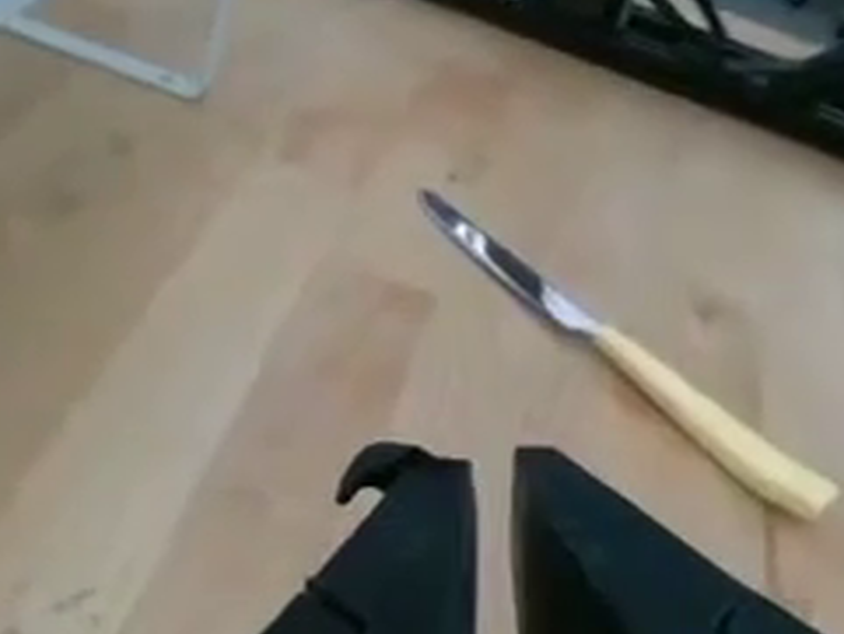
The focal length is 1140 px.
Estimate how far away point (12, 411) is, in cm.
34.9
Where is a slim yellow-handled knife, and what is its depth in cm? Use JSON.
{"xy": [786, 485], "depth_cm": 41.0}
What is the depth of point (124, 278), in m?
0.414
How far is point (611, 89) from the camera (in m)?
0.667
